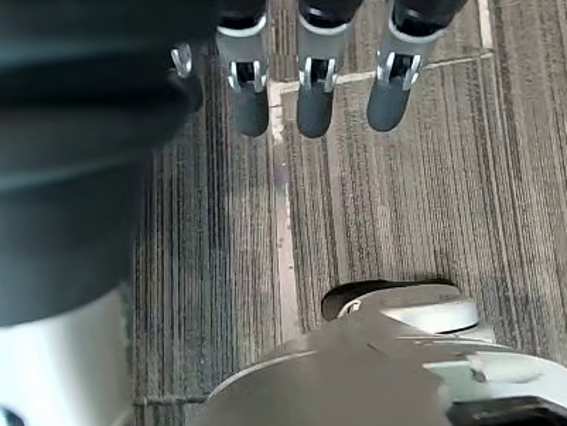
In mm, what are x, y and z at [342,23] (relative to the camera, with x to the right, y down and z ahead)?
(20, -62, 143)

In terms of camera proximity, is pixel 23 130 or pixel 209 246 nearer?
pixel 23 130

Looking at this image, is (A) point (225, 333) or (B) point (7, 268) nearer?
(B) point (7, 268)

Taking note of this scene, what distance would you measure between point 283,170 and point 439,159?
23.0 cm

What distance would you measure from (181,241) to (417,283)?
1.177ft

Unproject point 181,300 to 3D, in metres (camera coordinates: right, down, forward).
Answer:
(-0.155, 0.134, 0.644)

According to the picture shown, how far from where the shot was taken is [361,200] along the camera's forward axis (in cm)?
63.1

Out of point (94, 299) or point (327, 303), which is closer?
point (94, 299)

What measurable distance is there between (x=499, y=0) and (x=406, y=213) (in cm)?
35.0

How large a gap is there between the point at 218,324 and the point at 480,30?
0.587 m

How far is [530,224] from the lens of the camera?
0.592m

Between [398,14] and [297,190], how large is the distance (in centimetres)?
52.8

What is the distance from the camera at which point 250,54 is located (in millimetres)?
150

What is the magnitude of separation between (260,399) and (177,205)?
598mm

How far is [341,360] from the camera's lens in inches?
5.15

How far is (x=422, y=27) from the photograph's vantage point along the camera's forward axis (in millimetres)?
124

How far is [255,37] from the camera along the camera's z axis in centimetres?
14.5

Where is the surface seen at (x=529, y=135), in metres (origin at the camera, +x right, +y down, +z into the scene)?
(0.350, -0.110, 0.609)

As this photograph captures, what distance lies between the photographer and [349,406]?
0.095 m

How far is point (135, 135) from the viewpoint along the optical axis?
59 millimetres

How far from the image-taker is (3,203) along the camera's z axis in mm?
53
